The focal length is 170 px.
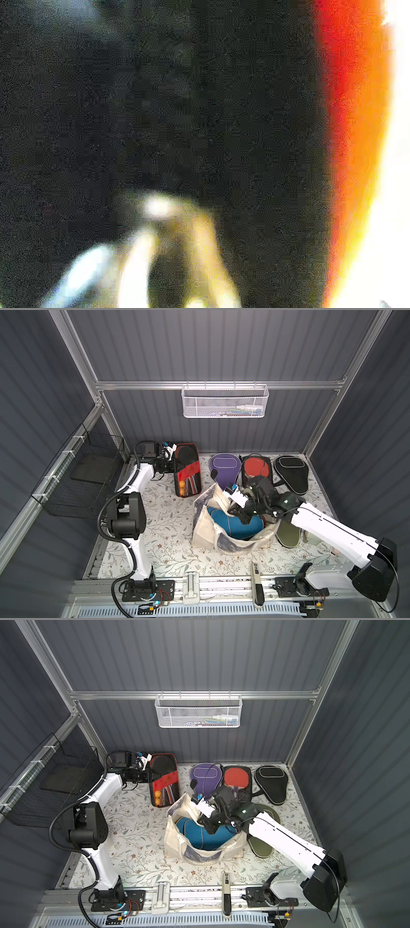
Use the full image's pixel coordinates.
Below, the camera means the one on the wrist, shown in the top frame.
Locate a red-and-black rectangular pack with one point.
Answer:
(201,106)

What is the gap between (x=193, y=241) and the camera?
0.203ft

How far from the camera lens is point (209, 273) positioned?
0.235ft

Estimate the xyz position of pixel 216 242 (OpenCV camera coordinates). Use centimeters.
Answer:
(0.4, 3.3, 6.9)

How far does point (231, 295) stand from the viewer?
0.202ft

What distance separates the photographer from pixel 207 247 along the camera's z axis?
65 millimetres

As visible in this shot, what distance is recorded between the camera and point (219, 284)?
0.066m

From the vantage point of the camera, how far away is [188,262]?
61mm

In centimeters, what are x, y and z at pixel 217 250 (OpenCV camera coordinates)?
(0.5, 3.7, 7.0)

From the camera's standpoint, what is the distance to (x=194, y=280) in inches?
2.69

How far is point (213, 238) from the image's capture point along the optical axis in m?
0.068
